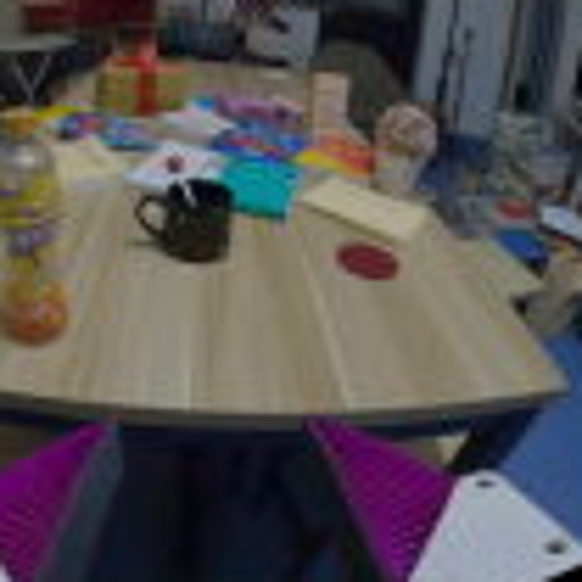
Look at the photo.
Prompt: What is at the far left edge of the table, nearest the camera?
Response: It is a clear plastic bottle with a yellow label and orange contents at the bottom.

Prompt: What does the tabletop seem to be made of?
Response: It seems to be made of light wood or a wood-look laminate.

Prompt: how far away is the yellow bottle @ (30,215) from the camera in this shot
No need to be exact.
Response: Approximately 14 inches.

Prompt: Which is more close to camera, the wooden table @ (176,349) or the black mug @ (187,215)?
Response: The wooden table.

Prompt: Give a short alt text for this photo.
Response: Cluttered table seen from above a purple-fingered gripper

